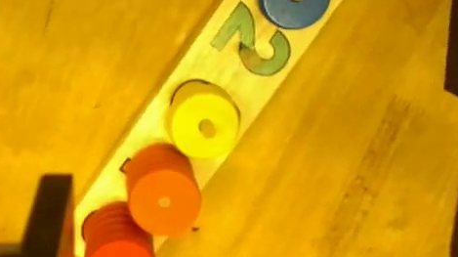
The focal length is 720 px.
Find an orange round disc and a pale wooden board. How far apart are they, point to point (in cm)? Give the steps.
Orange round disc: at (163, 191), depth ≈ 36.4 cm
Pale wooden board: at (206, 64), depth ≈ 38.5 cm
Difference across the image ≈ 7.0 cm
Depth difference = 38.5 - 36.4 = 2.1 cm
Distance = √(difference across the image² + depth difference²) = √(7.0² + 2.1²) = 7.3 cm
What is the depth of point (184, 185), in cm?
36.4
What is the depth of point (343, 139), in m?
0.415
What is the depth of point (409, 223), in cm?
43.4
